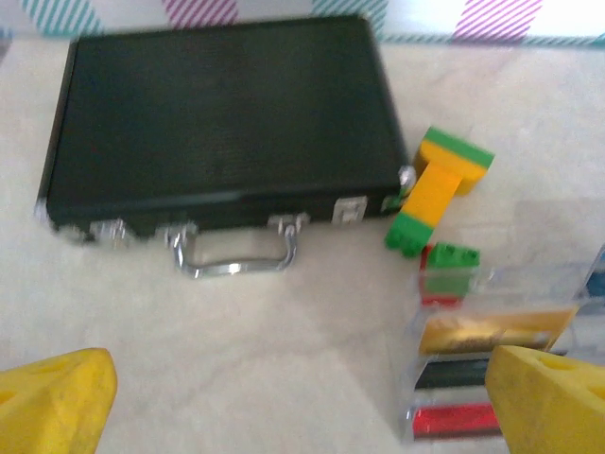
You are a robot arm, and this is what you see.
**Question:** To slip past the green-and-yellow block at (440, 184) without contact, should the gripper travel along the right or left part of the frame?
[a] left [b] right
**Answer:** [a]

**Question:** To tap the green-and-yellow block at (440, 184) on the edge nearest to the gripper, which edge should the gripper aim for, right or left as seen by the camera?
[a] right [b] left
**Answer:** [b]

